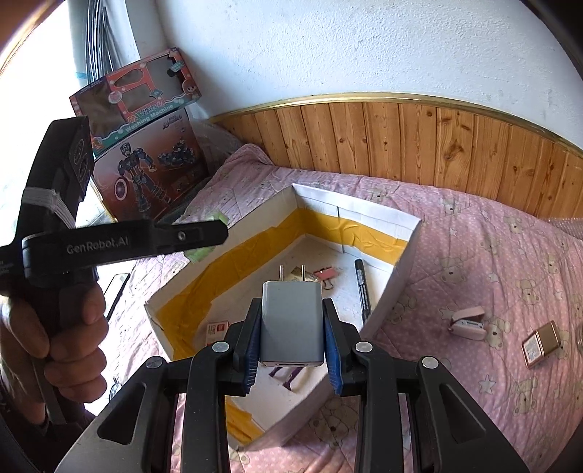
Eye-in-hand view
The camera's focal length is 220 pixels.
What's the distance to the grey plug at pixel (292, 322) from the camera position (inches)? The depth is 4.0 in.
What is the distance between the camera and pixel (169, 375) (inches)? 2.5 in from the camera.
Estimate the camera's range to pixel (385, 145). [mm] Maybe 486 mm.
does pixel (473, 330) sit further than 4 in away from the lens Yes
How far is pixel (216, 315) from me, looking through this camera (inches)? Somewhere near 13.4 in.
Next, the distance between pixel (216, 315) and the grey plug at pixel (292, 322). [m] The distance is about 0.278 m.
